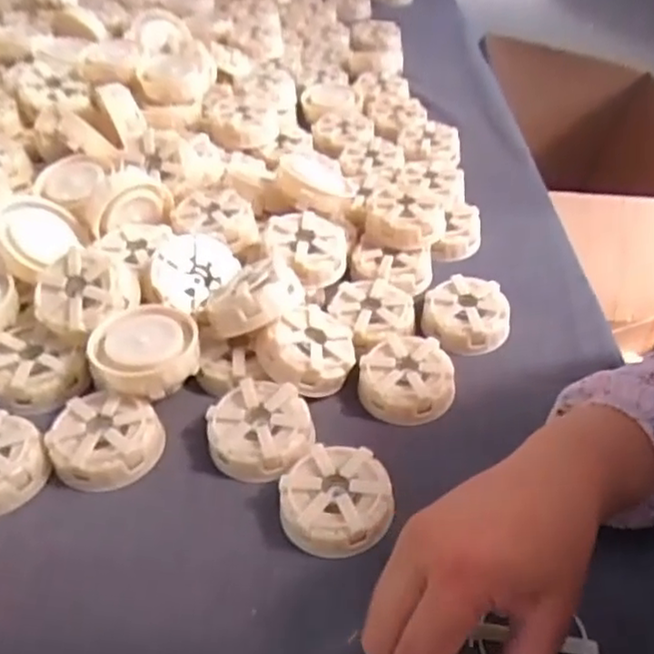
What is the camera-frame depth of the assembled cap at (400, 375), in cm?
47.5
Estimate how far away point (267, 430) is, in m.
0.423
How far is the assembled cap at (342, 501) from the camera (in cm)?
40.4
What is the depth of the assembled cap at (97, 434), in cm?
42.9
